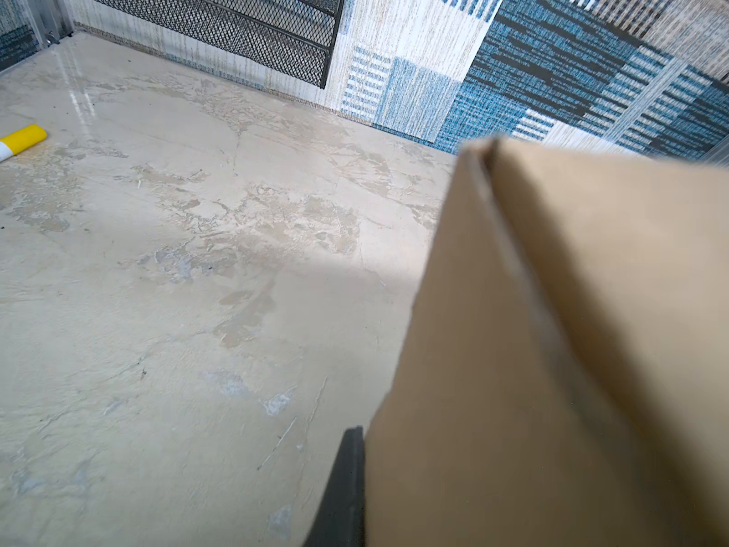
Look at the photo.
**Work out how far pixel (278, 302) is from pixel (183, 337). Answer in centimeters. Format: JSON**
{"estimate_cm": 8.1}

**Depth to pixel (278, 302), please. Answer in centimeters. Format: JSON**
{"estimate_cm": 29.4}

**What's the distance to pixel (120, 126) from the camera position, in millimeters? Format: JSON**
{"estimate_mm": 357}

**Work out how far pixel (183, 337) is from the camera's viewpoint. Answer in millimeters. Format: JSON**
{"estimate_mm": 251}

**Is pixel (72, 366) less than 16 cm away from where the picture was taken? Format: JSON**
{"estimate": false}

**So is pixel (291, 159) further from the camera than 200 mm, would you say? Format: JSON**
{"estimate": true}

